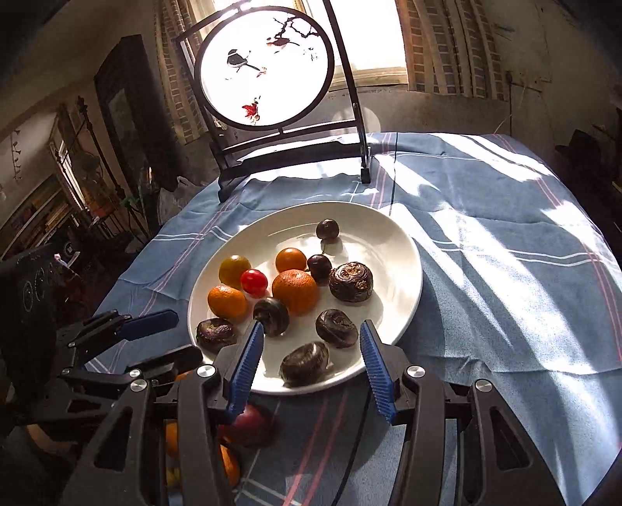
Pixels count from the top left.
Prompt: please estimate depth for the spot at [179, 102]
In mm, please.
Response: 905 mm

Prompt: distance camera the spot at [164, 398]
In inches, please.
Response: 2.5 in

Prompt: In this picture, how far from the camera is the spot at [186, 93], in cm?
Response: 90.7 cm

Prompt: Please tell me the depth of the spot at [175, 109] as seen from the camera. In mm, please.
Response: 907 mm

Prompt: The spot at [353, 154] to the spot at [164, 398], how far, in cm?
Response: 50.9 cm

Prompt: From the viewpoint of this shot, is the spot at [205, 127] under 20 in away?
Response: no

